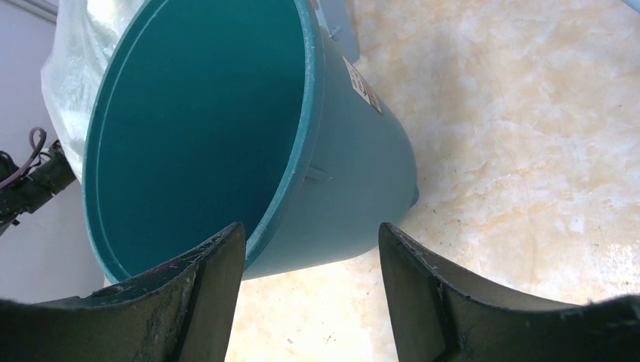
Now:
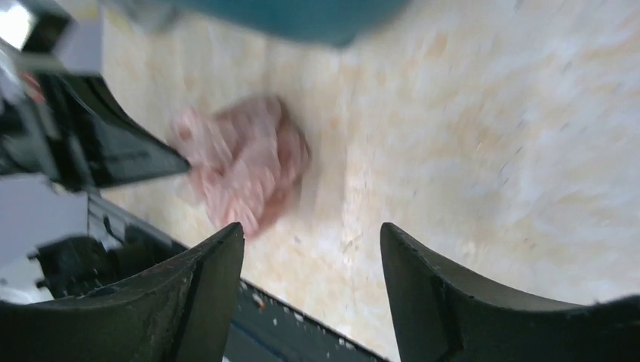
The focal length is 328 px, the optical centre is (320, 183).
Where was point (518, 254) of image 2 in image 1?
hidden
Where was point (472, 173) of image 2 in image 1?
hidden
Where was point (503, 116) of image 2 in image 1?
hidden
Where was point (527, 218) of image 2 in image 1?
hidden
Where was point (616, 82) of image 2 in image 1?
[458, 218]
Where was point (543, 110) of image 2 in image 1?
[428, 234]
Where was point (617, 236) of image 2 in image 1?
hidden
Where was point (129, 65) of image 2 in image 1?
hidden
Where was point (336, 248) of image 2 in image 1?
[320, 342]
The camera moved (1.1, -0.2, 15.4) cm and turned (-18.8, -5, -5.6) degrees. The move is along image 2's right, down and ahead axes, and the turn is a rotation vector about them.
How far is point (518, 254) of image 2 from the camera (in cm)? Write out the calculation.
Match in image 1: hidden, so can't triangulate
Depth by eye ~ 23.1 cm
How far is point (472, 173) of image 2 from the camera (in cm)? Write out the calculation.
Match in image 1: hidden, so can't triangulate
Depth by eye ~ 24.7 cm
